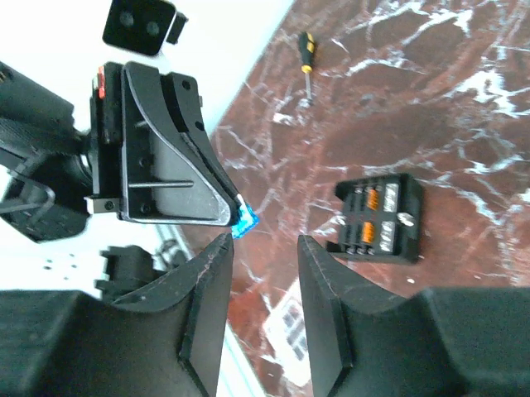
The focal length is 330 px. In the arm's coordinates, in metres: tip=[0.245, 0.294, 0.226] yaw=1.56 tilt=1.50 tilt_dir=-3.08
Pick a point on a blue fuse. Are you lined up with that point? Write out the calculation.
Blue fuse: pixel (244, 224)
Spot straight below the gripper: (433, 322)
Error right in the picture ≈ -0.016 m
Error up in the picture ≈ 0.018 m
Picture right, in the arm's axes = (cos(yaw), sin(yaw)) = (cos(1.56), sin(1.56)) = (0.011, 1.000)
Picture up, in the arm's axes = (-sin(yaw), cos(yaw)) = (-1.000, 0.011)
Move = error right × picture right + error up × picture up = -0.016 × (0.011, 1.000) + 0.018 × (-1.000, 0.011) = (-0.018, -0.016) m
Target = tip + move = (0.245, 0.294) + (-0.018, -0.016) = (0.227, 0.278) m
Length of the move = √((-0.018)² + (-0.016)²) = 0.024 m
Lined up (within 0.02 m)? 0.024 ≥ 0.02, so no
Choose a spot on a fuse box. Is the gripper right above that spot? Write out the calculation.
Fuse box: pixel (380, 218)
Spot straight below the gripper: (433, 322)
Error right in the picture ≈ -0.014 m
Error up in the picture ≈ 0.097 m
Picture right, in the arm's axes = (cos(yaw), sin(yaw)) = (cos(1.56), sin(1.56)) = (0.011, 1.000)
Picture up, in the arm's axes = (-sin(yaw), cos(yaw)) = (-1.000, 0.011)
Move = error right × picture right + error up × picture up = -0.014 × (0.011, 1.000) + 0.097 × (-1.000, 0.011) = (-0.097, -0.013) m
Target = tip + move = (0.245, 0.294) + (-0.097, -0.013) = (0.148, 0.281) m
Length of the move = √((-0.097)² + (-0.013)²) = 0.098 m
Lined up (within 0.02 m)? 0.098 ≥ 0.02, so no
